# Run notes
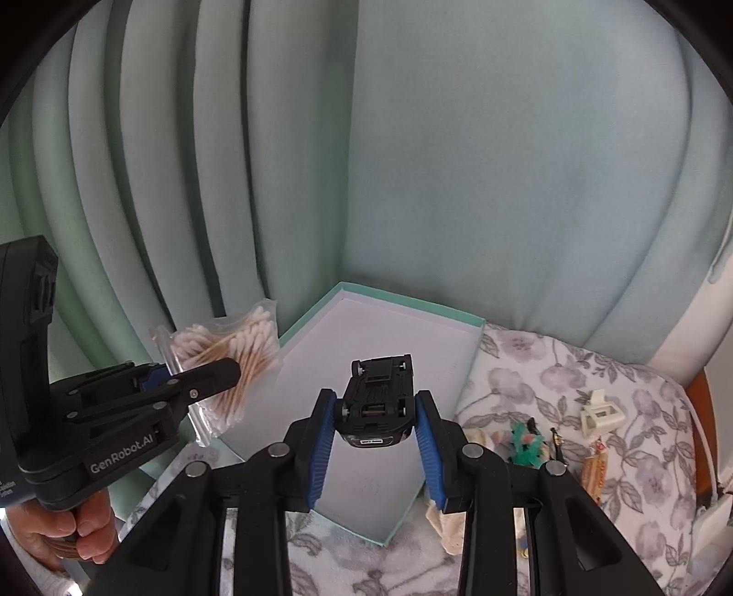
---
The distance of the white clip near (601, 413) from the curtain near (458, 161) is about 325 mm.
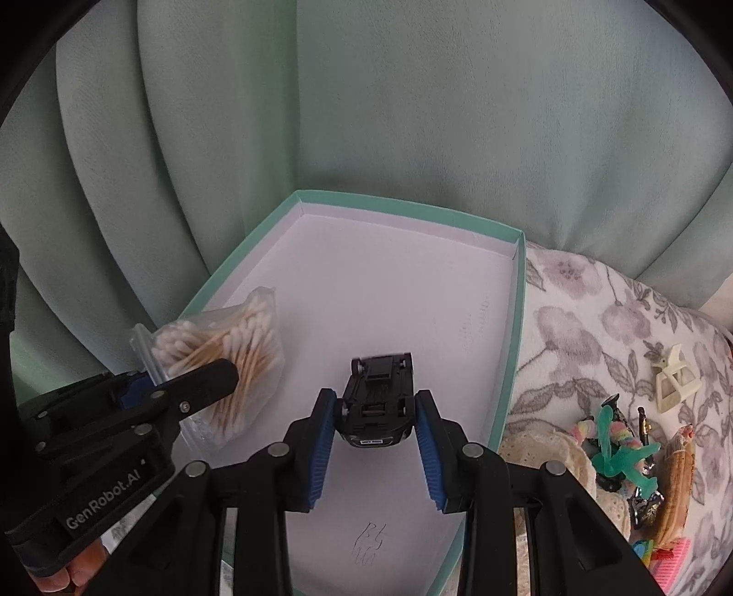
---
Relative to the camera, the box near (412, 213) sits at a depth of 251 mm.
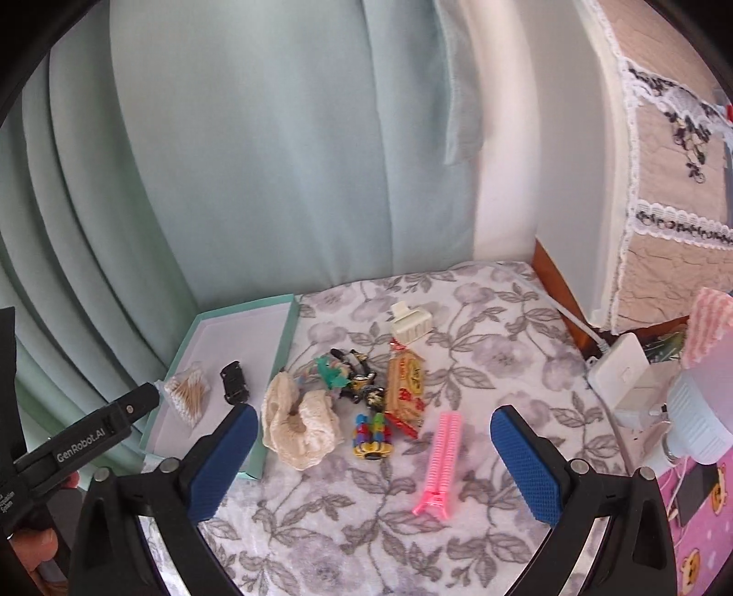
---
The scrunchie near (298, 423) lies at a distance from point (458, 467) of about 176 mm.
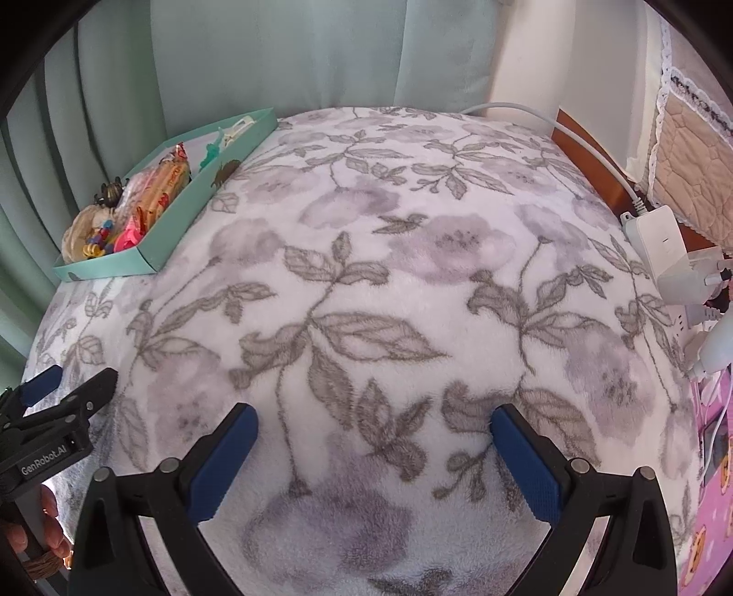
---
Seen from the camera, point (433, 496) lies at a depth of 92 mm.
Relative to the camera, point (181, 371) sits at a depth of 125 mm.
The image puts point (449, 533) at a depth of 83 mm.
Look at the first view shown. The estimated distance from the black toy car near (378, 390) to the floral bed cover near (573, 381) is 314 mm.
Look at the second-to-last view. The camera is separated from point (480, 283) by 412 mm.
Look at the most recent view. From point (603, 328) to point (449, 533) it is 138 mm.
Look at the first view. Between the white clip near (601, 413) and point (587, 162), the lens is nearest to point (587, 162).
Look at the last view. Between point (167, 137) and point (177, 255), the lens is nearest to point (177, 255).
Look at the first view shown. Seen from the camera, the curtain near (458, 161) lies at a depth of 263 mm.
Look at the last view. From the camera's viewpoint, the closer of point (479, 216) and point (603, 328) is point (603, 328).
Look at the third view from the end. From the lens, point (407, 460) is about 148 mm away.
